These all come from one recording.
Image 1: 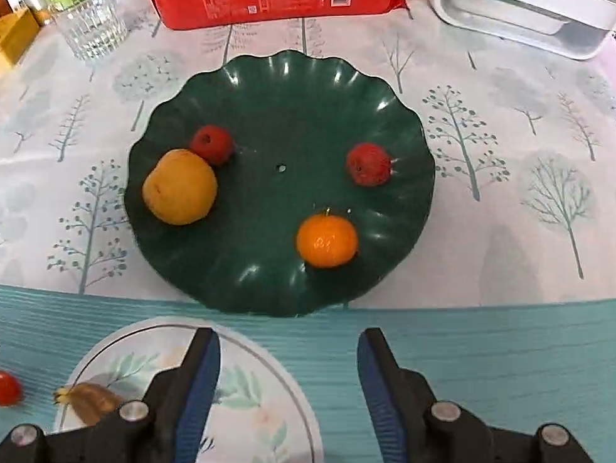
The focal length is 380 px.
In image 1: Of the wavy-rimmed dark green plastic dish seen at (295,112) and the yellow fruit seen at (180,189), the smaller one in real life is the yellow fruit.
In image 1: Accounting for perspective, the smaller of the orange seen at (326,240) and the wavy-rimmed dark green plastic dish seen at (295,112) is the orange.
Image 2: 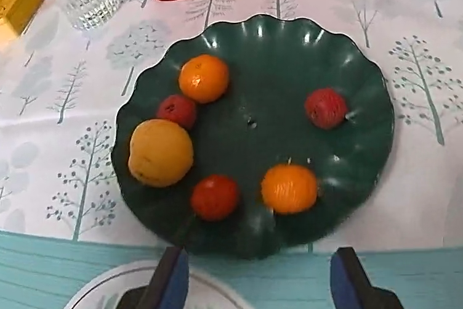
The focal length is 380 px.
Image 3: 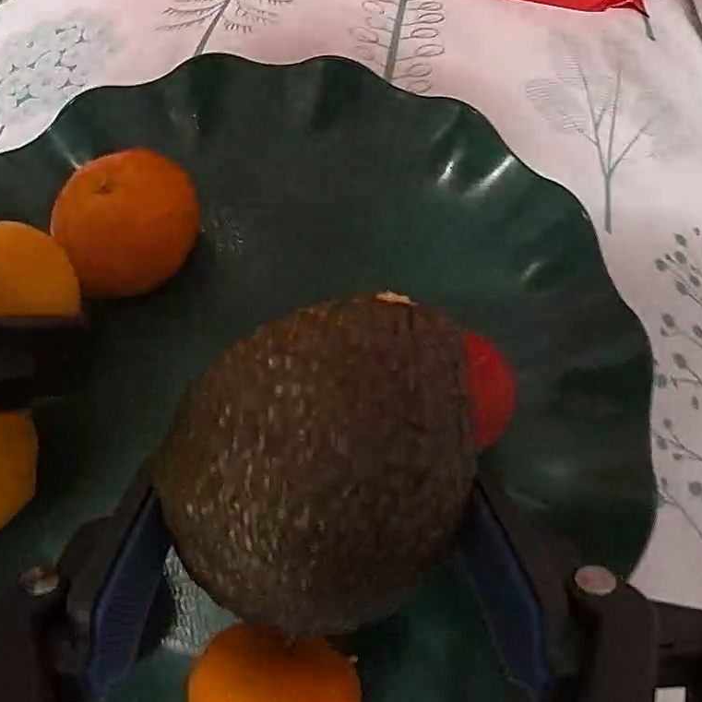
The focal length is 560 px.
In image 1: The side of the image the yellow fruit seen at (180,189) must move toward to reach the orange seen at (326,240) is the right.
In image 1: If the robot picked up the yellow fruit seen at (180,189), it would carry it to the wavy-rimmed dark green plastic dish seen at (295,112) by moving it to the right in the frame.
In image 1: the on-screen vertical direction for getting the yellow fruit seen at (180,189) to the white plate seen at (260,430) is down
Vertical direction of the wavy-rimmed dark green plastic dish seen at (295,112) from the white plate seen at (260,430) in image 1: up
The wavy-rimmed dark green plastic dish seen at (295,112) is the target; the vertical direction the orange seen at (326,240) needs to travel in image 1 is up.
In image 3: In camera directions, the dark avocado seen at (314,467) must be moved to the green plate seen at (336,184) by 0.01 m right, 0.07 m up and 0.09 m forward.
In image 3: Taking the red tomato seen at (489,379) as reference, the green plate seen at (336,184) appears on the left side in the photo.
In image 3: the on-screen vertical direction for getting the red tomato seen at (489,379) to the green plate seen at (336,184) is up
